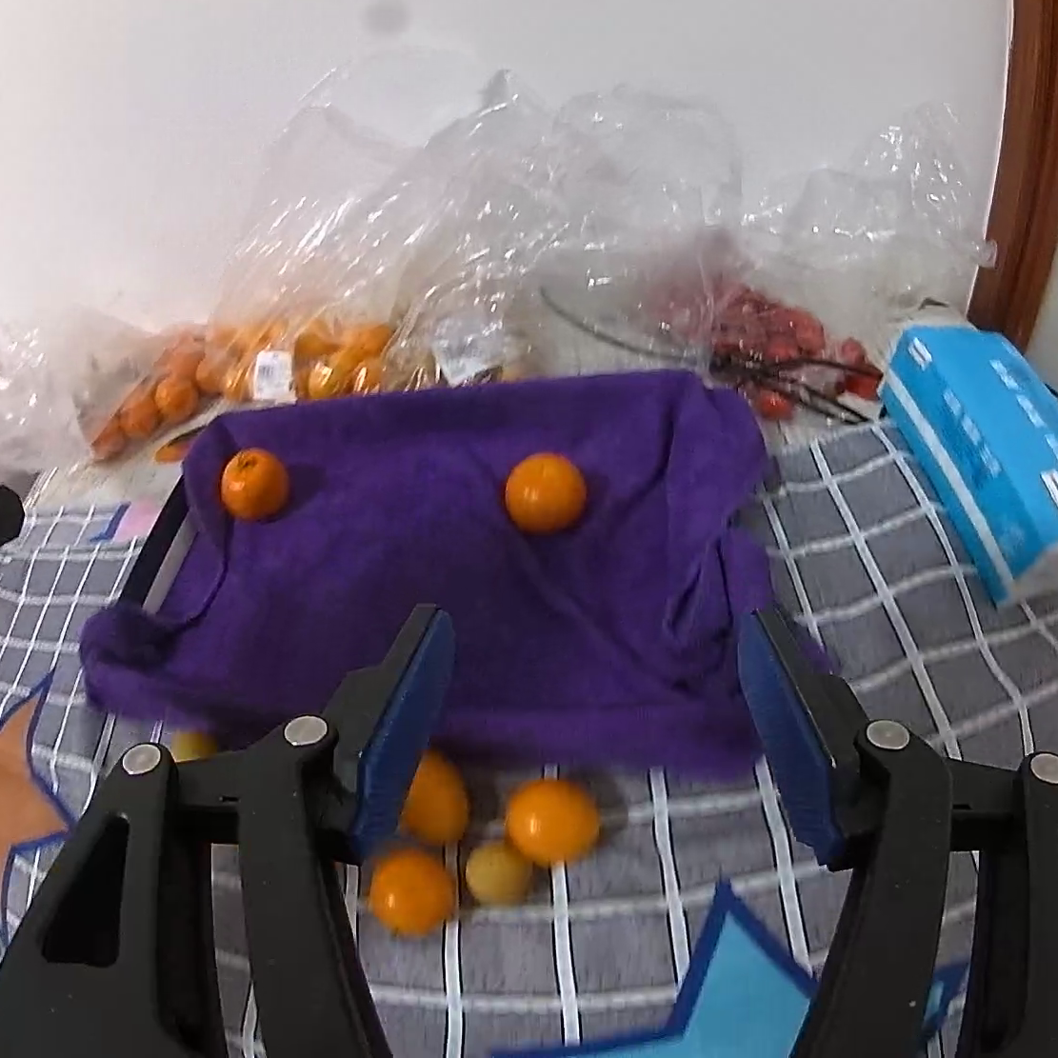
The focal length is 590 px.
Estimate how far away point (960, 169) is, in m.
0.318
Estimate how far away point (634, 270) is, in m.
0.320
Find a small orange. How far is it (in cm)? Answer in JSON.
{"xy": [543, 492], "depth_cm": 28.4}
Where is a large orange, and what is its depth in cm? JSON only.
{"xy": [410, 892], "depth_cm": 15.9}
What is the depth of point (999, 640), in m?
0.223
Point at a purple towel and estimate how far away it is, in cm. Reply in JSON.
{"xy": [595, 643], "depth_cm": 25.0}
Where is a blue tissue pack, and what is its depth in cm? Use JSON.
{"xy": [1013, 470], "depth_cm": 22.3}
